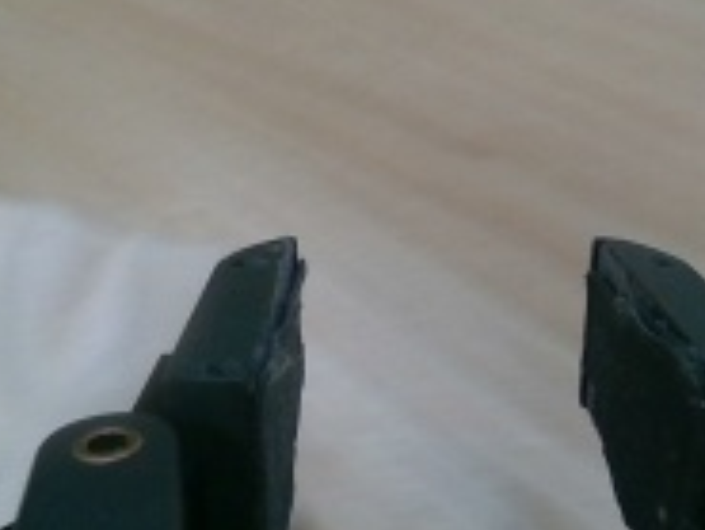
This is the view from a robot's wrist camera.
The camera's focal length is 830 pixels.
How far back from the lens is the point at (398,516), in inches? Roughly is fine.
It's 5 inches away.
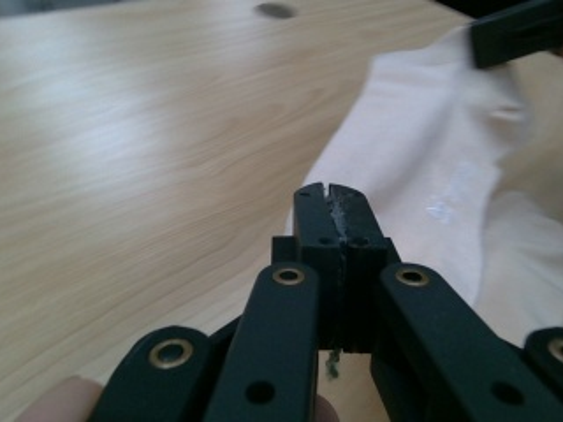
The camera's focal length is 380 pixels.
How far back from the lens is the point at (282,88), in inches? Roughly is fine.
It's 13 inches away.
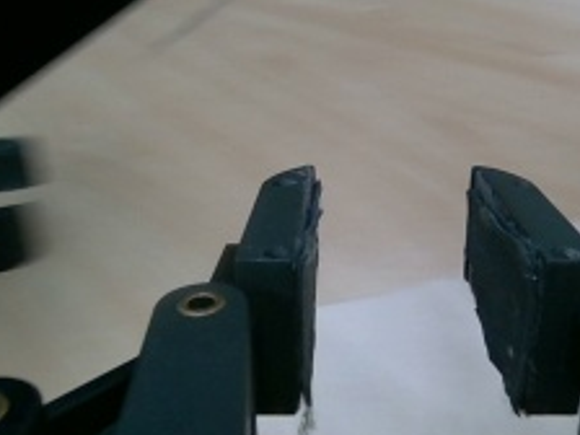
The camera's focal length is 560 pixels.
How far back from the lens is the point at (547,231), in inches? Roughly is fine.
It's 3 inches away.
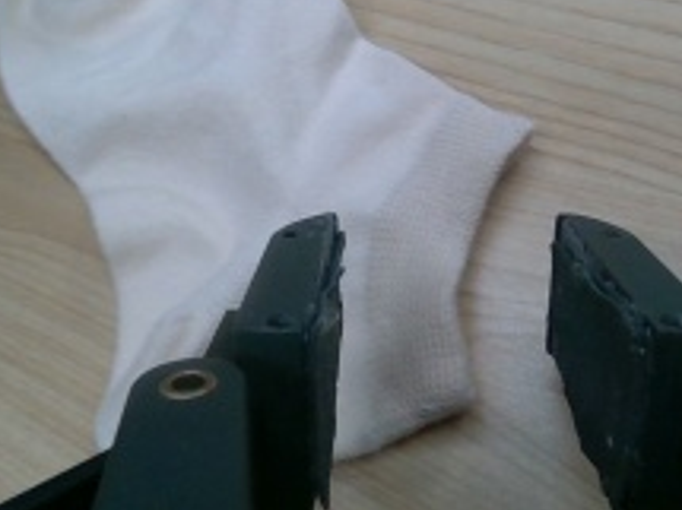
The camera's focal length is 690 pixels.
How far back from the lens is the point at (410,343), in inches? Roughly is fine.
It's 5 inches away.
